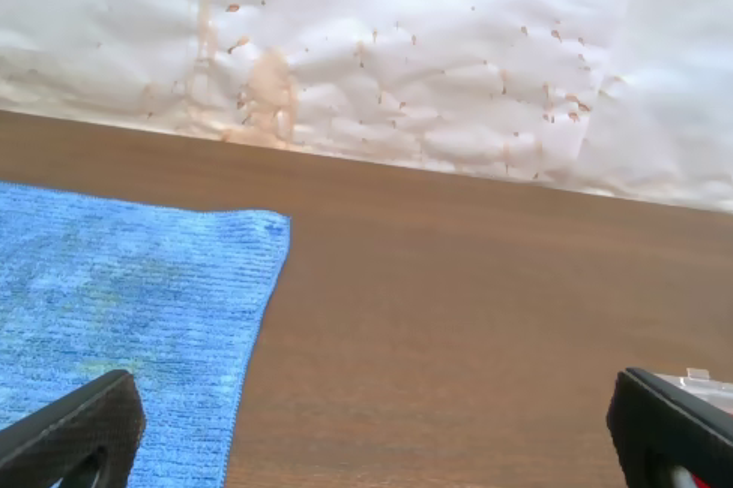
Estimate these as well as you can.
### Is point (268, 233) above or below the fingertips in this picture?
above

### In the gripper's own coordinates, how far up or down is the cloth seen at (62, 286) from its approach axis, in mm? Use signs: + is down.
121

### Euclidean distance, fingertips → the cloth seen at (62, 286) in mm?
327

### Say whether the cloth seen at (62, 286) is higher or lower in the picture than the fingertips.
higher

